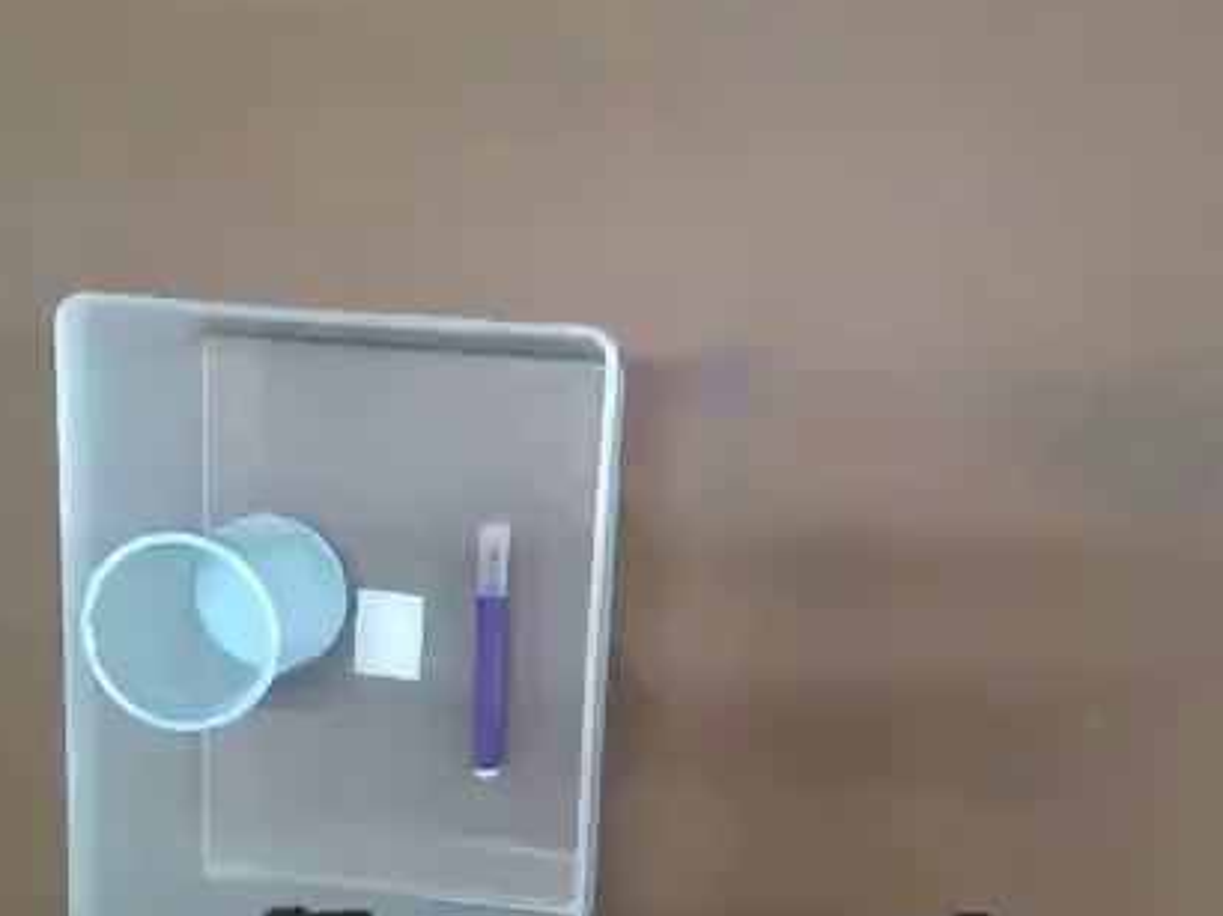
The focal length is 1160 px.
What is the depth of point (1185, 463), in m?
0.57
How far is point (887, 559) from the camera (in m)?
0.59
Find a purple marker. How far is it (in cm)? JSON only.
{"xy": [493, 544], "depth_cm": 59.5}
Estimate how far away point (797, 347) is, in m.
0.57
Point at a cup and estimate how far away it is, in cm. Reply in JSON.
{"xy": [195, 619], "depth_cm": 60.0}
